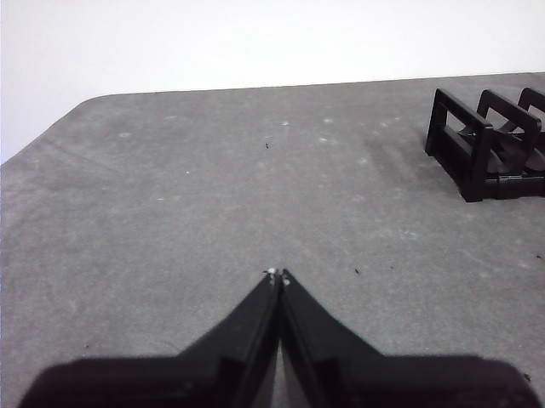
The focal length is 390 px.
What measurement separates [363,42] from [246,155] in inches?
15.22

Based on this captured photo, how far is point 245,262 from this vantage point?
0.322 meters

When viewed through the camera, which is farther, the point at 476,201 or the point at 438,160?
the point at 438,160

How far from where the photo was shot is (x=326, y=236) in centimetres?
34.7

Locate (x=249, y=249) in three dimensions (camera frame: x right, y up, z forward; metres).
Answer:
(-0.025, -0.039, 0.336)

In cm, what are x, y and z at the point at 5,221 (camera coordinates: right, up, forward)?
(-27.5, -1.7, 39.1)

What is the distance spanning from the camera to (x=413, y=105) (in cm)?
62.3

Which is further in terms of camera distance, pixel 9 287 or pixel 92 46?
pixel 92 46

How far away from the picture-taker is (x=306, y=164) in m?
0.466

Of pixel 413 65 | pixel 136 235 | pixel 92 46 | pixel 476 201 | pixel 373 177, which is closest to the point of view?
pixel 136 235

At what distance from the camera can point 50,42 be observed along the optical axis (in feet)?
2.237

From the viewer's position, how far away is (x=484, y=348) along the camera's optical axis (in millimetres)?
244

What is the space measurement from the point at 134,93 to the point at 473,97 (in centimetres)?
61.0

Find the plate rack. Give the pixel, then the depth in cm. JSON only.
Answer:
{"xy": [485, 144], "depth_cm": 35.7}

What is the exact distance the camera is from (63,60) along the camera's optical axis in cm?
70.0

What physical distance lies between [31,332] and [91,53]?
1.911 feet

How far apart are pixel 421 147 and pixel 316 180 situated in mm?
158

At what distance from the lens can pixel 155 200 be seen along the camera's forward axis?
411 millimetres
